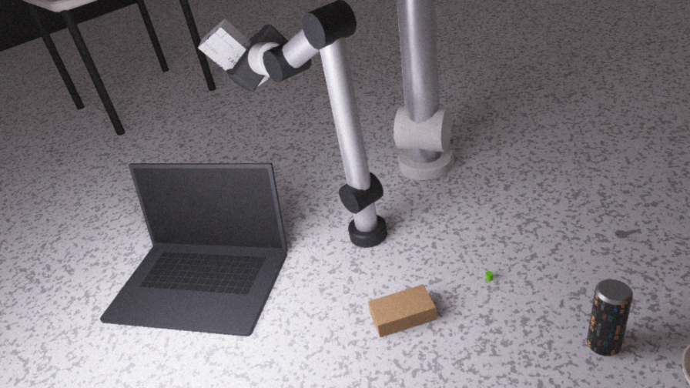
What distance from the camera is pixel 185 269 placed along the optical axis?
3.999 ft

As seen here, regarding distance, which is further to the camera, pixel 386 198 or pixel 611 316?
pixel 386 198

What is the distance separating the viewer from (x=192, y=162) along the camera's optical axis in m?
1.634

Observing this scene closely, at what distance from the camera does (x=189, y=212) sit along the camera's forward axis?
1.235 meters

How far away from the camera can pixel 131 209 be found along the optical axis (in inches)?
58.17

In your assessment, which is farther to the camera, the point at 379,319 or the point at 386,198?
the point at 386,198

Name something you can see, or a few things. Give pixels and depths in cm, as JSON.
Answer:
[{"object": "can", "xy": [609, 317], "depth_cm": 83.6}, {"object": "laptop", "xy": [204, 248], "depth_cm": 127.0}, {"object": "box", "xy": [402, 310], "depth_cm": 99.5}]

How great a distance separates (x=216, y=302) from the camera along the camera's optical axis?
3.675ft

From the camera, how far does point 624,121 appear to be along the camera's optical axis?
4.748 ft

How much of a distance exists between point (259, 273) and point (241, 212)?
0.141 metres

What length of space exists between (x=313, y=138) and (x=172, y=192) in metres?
0.531

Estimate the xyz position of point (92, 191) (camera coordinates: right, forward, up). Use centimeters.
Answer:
(-74.4, 158.7, 0.8)

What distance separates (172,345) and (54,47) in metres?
1.429

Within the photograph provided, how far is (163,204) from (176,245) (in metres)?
0.110

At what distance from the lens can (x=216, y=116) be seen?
73.35 inches

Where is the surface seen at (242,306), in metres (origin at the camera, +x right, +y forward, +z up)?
(-0.209, 1.098, -0.229)

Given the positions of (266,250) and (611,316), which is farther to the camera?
(266,250)

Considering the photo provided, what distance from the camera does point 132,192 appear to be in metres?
1.545
